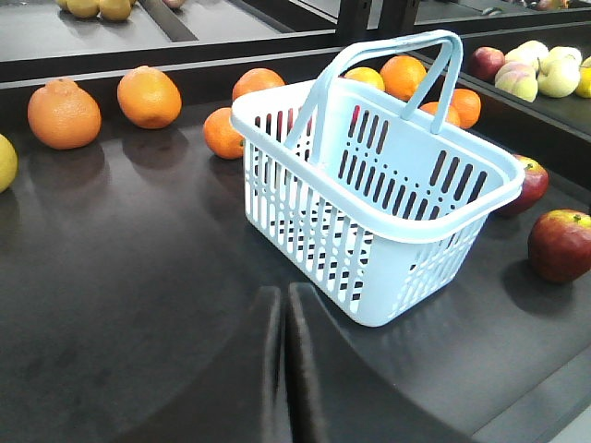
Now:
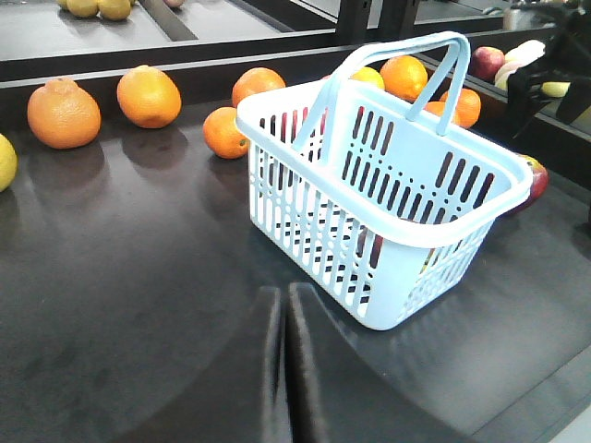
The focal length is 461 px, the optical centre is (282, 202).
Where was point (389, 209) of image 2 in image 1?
[384, 208]
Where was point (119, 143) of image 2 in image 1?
[120, 144]
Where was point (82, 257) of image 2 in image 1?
[81, 256]
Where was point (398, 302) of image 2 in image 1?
[390, 298]
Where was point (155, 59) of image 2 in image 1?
[156, 60]
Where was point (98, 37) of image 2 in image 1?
[98, 38]
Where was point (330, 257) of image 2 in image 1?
[322, 255]
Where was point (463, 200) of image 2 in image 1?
[456, 198]
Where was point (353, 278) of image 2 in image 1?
[345, 275]
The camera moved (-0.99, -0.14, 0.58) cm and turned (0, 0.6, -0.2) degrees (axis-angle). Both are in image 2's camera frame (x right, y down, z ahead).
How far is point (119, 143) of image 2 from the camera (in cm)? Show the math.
Same point in image 1: (120, 144)
Lens distortion: small
Corrected for the turn = (120, 144) rotated by (0, -0.6, 0.2) degrees = (115, 143)
Parallax in x = 115 - 119 = -4 px, too small to triangulate
Depth by eye ≈ 69.9 cm
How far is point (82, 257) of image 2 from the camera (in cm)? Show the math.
Same point in image 1: (81, 256)
Lens distortion: small
Corrected for the turn = (81, 256) rotated by (0, -0.6, 0.2) degrees = (75, 256)
Parallax in x = 75 - 82 = -7 px, too small to triangulate
Depth by eye ≈ 49.8 cm
